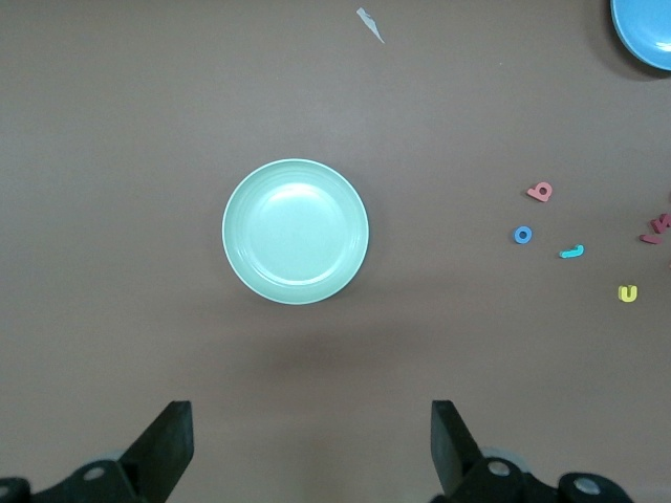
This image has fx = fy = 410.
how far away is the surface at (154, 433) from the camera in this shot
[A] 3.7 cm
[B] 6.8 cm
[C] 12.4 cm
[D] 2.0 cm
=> C
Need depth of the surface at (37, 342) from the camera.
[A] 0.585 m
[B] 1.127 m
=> A
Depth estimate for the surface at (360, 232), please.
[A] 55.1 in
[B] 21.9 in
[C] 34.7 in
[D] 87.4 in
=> B
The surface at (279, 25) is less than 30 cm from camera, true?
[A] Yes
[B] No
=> B
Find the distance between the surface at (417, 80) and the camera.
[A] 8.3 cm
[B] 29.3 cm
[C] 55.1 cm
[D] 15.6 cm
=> C
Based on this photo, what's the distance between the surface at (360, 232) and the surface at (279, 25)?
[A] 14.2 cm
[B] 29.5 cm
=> B
